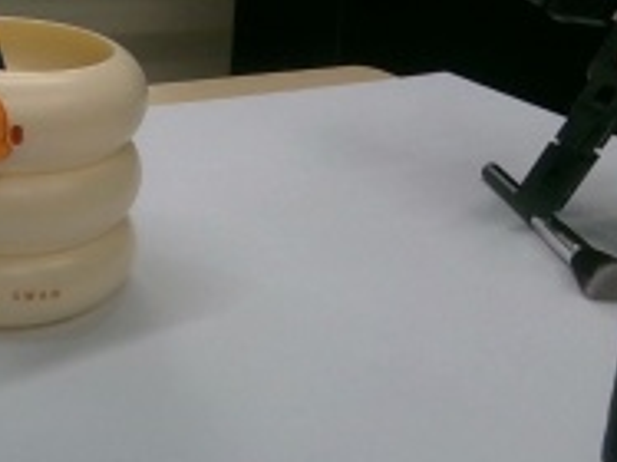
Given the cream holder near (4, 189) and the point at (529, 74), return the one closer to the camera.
Looks like the cream holder near (4, 189).
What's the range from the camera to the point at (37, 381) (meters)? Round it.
I'd say 0.24 m.
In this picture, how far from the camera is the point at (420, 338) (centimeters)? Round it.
I'd estimate 31 cm.
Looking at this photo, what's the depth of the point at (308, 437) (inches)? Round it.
I'd say 10 in.
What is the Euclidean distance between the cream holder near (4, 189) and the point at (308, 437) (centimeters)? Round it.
That's roughly 13 cm.
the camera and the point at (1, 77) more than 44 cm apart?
no
